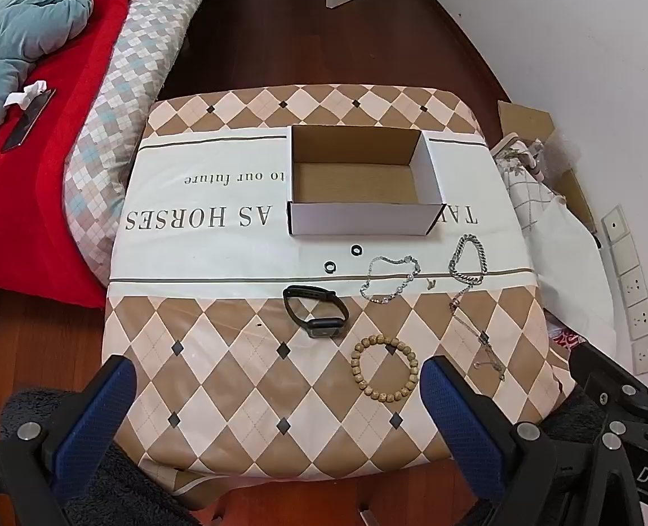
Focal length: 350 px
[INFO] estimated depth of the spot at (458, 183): 48.1 cm.
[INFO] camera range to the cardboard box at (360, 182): 46.5 cm.
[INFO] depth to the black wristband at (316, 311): 39.1 cm.
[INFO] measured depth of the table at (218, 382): 34.9 cm.
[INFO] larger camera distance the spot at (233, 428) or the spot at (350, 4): The spot at (350, 4).
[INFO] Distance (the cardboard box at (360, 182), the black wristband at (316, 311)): 19.1 cm.
